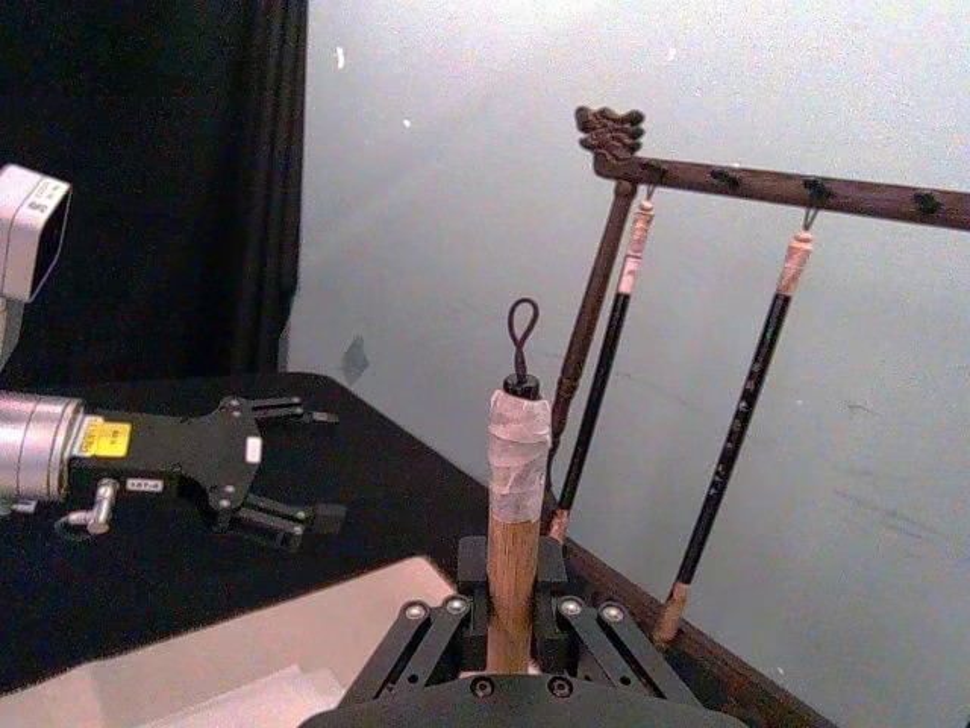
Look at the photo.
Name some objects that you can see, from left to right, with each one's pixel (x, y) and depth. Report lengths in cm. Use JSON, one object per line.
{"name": "black curtain", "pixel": [175, 128], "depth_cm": 85.3}
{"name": "beige felt mat", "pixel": [334, 630], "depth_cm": 41.5}

